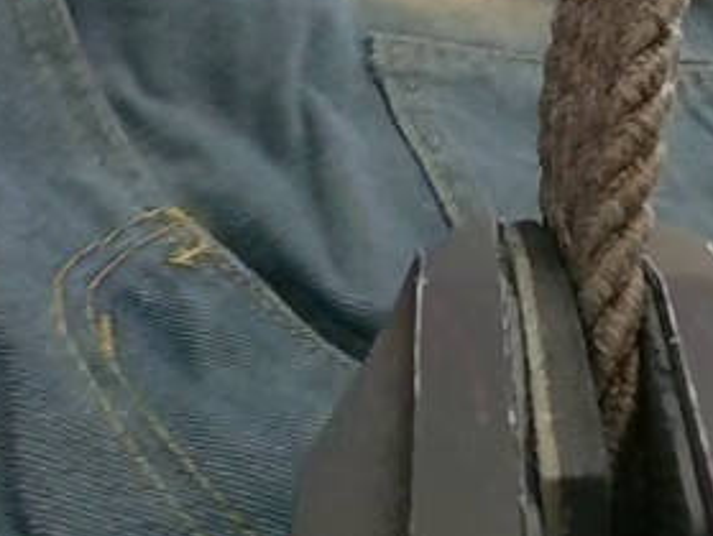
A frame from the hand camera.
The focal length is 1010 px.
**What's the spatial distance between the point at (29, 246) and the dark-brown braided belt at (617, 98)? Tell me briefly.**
I get 15.3 centimeters.

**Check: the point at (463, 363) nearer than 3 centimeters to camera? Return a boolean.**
False

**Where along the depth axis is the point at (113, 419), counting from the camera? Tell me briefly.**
17.4 centimeters or so.

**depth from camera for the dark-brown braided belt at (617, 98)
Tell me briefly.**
Depth: 7.1 centimeters.

